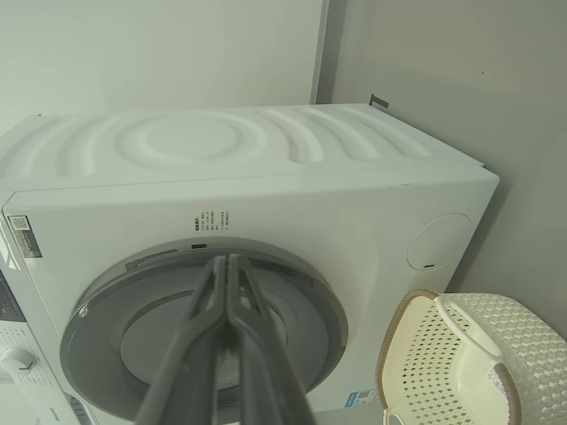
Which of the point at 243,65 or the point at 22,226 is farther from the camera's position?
the point at 243,65

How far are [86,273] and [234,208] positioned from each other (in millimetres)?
226

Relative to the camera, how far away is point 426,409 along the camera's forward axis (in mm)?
631

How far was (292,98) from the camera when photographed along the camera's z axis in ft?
3.393

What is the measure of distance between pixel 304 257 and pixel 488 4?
49.4 cm

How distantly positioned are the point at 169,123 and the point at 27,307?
37.4cm

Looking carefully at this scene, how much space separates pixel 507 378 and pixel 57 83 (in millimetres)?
1087

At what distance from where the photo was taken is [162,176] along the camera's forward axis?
422 mm

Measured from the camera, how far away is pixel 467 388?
632 mm

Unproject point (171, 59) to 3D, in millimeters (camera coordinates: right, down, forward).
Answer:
(-305, -418, 893)

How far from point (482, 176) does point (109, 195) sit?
519 millimetres

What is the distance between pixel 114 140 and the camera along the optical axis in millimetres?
510

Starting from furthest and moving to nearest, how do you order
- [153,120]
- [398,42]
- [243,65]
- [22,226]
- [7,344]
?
1. [243,65]
2. [398,42]
3. [153,120]
4. [7,344]
5. [22,226]

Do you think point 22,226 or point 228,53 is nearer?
point 22,226

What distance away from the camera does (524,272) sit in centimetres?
53.3

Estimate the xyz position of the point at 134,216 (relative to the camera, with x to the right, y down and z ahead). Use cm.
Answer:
(-18.8, 0.6, 40.3)

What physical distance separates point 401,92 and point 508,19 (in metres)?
0.273

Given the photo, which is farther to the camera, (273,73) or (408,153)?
(273,73)

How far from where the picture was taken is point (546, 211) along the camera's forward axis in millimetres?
501

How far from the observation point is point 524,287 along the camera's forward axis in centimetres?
53.5

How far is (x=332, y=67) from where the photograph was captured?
42.04 inches

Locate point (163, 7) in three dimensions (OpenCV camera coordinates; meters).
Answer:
(-0.304, -0.526, 0.834)

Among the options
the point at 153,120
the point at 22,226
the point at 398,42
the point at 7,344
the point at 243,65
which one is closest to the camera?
the point at 22,226
